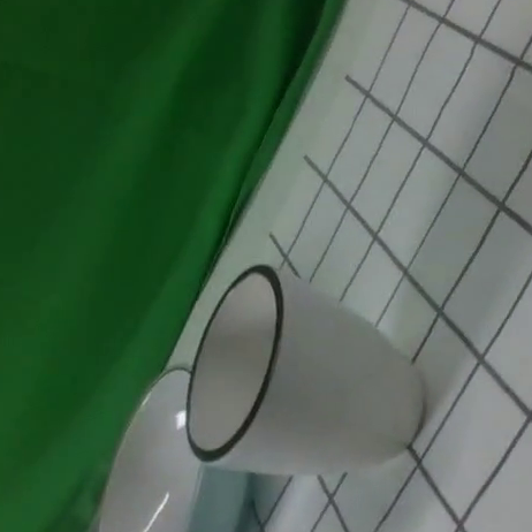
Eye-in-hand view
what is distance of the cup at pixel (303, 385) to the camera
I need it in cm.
36.1 cm

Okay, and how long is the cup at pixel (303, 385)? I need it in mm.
94 mm

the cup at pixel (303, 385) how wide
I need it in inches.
2.6 in

